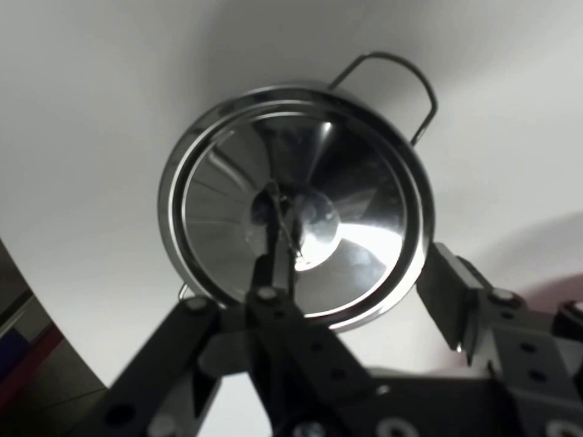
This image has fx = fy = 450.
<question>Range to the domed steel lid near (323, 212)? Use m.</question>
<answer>0.155 m</answer>
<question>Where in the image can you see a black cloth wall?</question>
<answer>Not found</answer>
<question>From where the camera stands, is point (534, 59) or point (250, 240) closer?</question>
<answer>Point (250, 240)</answer>
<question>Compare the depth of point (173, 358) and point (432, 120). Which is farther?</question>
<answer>Point (432, 120)</answer>
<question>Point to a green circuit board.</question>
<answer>Not in this picture</answer>
